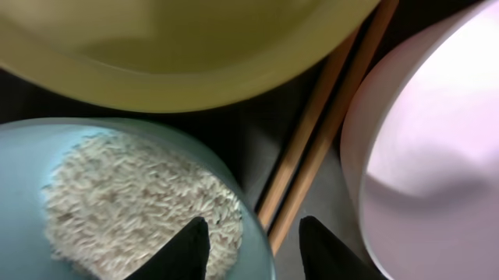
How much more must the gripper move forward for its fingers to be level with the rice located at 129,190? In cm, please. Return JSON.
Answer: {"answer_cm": 2.9}
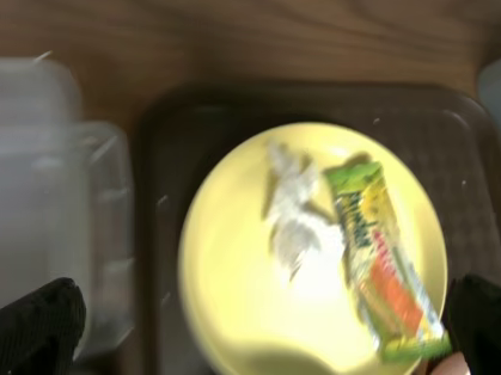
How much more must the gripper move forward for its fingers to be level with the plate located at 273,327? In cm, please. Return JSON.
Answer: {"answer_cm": 10.7}
